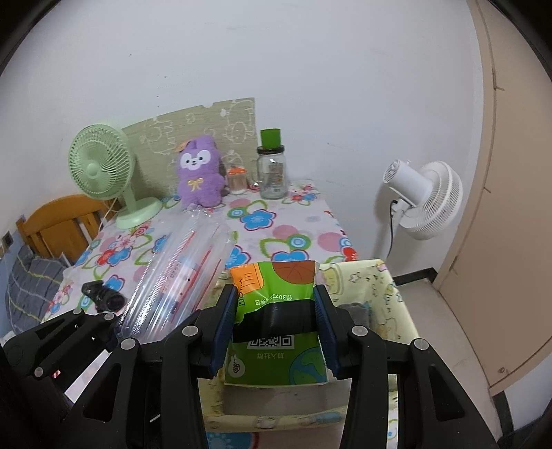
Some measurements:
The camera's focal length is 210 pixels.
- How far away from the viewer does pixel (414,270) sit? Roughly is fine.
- The camera is 106 cm from pixel (414,270).
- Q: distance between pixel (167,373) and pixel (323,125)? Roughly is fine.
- Close to 70 cm.
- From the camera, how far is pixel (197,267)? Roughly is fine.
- The camera is 13 cm from pixel (197,267).
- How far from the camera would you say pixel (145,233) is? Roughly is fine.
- The camera is 49 cm from pixel (145,233).
